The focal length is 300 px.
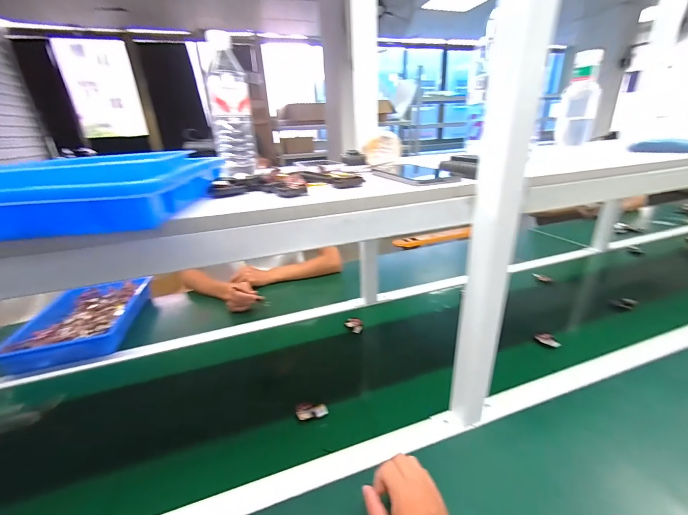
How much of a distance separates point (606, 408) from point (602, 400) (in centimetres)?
1.4

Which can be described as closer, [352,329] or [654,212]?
[352,329]

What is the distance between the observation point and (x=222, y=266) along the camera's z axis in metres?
1.037

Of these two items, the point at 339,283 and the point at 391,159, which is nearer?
the point at 391,159

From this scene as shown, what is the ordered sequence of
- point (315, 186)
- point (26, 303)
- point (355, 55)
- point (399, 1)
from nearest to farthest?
point (315, 186) → point (355, 55) → point (26, 303) → point (399, 1)

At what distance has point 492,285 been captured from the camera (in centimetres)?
40.6

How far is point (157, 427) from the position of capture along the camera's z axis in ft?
2.670

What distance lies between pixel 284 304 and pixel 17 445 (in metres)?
0.887

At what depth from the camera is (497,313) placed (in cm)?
43.6

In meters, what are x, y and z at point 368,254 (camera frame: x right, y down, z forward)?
(0.068, -0.009, 0.845)

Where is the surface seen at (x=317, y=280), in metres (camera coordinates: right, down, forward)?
(-0.096, 0.083, 1.097)

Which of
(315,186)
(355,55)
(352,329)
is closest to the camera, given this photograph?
(315,186)

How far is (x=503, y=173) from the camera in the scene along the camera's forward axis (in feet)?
1.171

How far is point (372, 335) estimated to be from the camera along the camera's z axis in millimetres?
865

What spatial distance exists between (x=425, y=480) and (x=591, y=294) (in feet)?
3.812

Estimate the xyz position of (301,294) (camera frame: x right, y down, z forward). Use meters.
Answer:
(-0.154, 0.137, 1.101)

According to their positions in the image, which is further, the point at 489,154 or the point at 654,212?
the point at 654,212

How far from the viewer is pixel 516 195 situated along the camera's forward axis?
14.69 inches

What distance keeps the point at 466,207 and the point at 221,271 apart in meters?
0.866

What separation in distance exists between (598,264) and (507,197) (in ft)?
3.565

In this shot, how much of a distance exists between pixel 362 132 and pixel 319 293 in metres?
0.597

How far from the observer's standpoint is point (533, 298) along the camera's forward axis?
117.9 cm

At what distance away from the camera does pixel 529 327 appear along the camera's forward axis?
3.894ft
